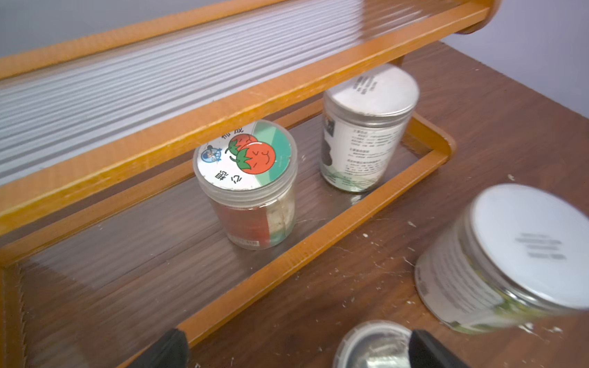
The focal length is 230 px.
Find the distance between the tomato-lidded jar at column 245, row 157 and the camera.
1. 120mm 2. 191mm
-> 2. 191mm
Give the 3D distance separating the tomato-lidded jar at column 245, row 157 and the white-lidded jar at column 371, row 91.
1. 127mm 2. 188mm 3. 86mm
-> 1. 127mm
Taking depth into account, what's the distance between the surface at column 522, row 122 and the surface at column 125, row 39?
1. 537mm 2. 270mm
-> 1. 537mm
